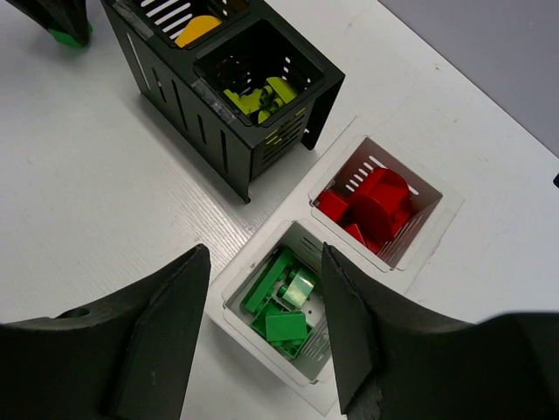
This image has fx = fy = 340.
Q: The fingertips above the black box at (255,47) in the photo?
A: no
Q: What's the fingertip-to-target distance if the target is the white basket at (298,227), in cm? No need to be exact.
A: 10cm
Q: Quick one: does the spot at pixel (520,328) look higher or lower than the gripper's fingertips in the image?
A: lower
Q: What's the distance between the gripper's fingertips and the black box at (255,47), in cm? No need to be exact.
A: 24cm
